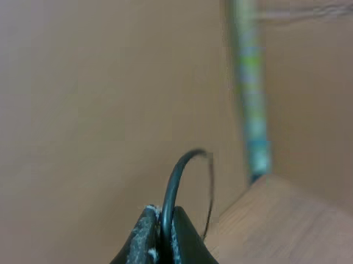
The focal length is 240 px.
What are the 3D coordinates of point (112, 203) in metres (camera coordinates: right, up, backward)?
(-0.109, -0.121, -0.399)

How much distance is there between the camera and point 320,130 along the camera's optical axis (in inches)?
19.26

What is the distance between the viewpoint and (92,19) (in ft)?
0.972

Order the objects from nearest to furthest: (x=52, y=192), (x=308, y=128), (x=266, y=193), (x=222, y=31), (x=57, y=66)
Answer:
(x=57, y=66) < (x=52, y=192) < (x=222, y=31) < (x=308, y=128) < (x=266, y=193)

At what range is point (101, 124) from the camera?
0.346m

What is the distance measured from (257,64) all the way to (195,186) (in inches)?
11.55

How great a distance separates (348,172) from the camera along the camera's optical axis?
497 millimetres

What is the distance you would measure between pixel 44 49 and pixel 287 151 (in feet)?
1.838

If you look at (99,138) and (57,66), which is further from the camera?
(99,138)

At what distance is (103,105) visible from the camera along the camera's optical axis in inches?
13.36

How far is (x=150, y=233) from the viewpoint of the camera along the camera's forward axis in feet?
0.227

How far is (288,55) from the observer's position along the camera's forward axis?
445mm

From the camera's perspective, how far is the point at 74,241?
374mm

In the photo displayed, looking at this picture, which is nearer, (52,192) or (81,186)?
(52,192)

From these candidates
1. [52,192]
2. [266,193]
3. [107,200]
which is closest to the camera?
[52,192]

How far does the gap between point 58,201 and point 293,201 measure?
20.62 inches

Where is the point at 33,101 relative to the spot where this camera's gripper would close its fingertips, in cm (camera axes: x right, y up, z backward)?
(-17.0, 7.1, -18.7)

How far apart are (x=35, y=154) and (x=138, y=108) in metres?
0.157

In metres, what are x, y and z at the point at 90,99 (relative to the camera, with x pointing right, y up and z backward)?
(-0.118, 0.045, -0.325)

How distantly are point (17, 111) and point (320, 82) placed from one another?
1.558 feet

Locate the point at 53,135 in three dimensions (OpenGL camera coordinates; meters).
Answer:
(-0.162, -0.005, -0.308)

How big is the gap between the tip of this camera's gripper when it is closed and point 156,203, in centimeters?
38.5

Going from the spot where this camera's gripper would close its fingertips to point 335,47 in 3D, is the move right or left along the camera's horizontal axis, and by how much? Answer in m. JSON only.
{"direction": "right", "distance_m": 0.251}

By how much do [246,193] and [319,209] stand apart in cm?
16.8

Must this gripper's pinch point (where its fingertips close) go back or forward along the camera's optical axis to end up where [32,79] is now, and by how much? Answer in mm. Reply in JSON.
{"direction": "forward", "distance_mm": 179}

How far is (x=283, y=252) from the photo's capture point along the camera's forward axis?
0.509m
